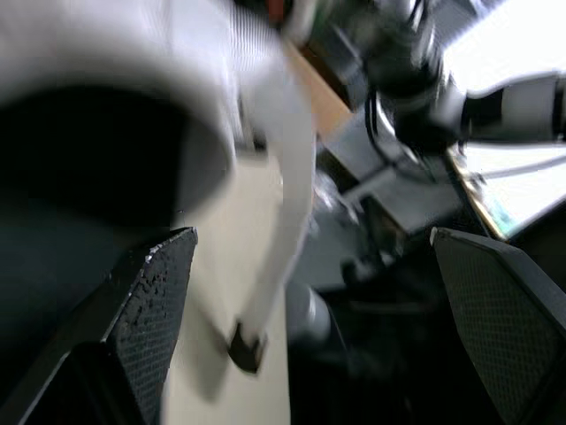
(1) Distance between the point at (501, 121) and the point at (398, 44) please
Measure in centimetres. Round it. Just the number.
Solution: 13
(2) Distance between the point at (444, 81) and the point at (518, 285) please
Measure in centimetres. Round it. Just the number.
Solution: 31
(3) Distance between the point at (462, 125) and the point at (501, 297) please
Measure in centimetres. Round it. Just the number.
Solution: 32
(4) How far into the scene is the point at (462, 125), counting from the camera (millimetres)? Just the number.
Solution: 342
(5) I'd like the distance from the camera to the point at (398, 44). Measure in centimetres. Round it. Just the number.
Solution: 27
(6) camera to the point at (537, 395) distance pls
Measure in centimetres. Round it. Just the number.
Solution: 6
